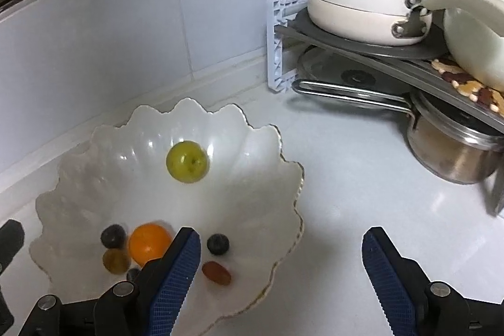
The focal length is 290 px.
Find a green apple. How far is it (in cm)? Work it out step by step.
Position in the image: (187, 162)
Opposite edges: (172, 146), (201, 178)
Apparent size = sqrt((201 - 172)^2 + (178 - 146)^2) = 43 px
Actual size: about 4.9 cm
Depth = focal length * actual size / apparent size = 290 * 4.9 / 43 = 33.0 cm
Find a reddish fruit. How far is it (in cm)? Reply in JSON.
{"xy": [216, 272], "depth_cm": 23.7}
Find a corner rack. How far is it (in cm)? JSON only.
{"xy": [427, 65], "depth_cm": 29.8}
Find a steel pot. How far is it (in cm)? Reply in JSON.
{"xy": [455, 149], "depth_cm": 30.0}
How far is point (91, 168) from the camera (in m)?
0.294
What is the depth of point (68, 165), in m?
0.272
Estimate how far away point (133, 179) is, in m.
0.322
